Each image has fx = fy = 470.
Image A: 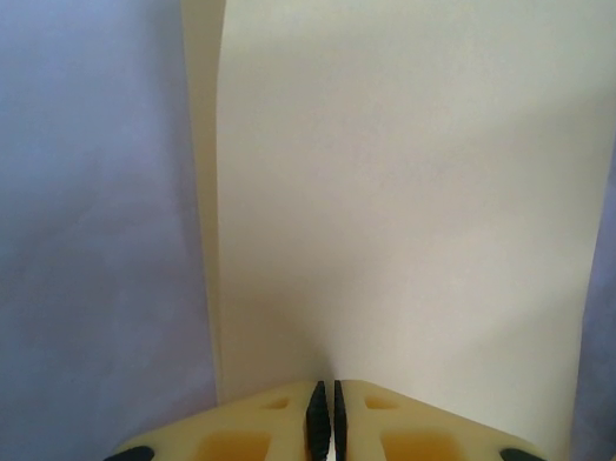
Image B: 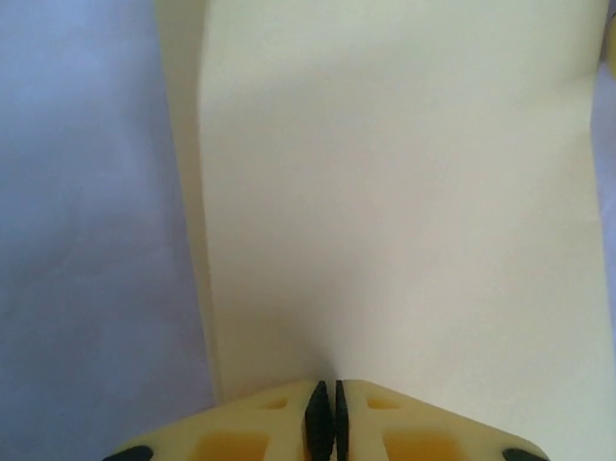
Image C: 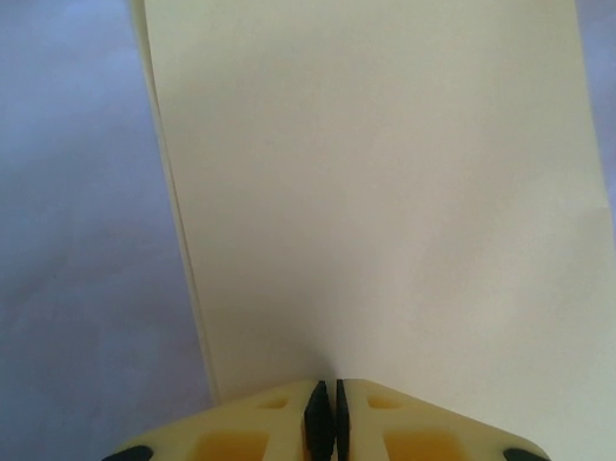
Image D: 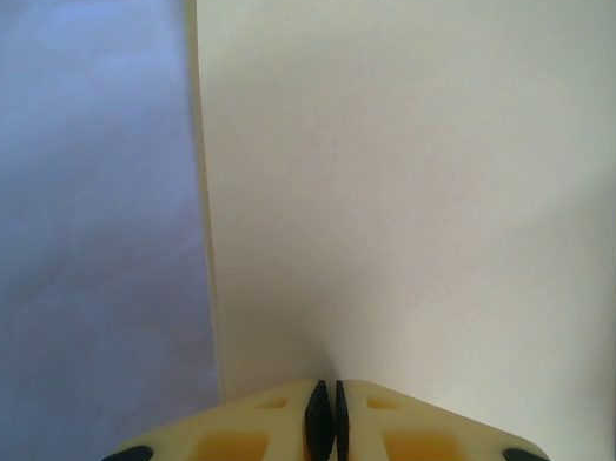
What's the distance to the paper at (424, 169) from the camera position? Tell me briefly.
It's 9.8 centimetres away.
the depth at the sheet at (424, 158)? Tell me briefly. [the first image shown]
Roughly 10.1 centimetres from the viewpoint.
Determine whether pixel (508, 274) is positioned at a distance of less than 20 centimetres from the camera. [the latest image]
Yep
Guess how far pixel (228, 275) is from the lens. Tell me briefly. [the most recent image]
Looks like 8.6 centimetres.
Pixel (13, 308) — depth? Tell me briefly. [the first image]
That's 6.9 centimetres.
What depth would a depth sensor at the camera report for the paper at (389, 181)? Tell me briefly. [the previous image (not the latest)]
Roughly 9.5 centimetres from the viewpoint.
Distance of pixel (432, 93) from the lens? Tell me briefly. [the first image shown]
The depth is 10.0 centimetres.
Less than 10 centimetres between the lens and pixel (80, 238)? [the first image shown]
Yep
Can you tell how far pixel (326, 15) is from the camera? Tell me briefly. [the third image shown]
About 9.0 centimetres.
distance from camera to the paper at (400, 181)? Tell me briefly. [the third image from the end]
It's about 9.6 centimetres away.
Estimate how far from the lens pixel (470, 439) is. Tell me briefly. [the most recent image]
About 6.6 centimetres from the camera.
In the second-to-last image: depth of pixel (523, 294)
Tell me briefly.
Approximately 10.7 centimetres.
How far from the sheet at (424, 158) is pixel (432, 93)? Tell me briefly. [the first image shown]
Around 1.4 centimetres.
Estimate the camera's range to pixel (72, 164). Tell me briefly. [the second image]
Looks like 7.5 centimetres.
